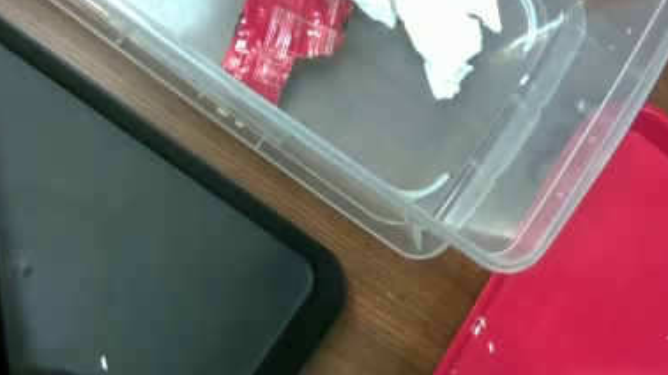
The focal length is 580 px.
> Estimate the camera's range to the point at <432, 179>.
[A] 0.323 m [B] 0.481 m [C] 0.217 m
A
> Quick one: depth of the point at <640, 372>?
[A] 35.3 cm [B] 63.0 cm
A
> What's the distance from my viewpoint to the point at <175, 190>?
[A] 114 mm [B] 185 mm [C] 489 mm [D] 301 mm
D
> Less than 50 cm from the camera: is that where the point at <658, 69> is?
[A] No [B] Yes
B
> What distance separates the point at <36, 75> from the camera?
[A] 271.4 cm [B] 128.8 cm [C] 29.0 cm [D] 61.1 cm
C
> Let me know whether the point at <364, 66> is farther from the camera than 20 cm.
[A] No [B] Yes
B
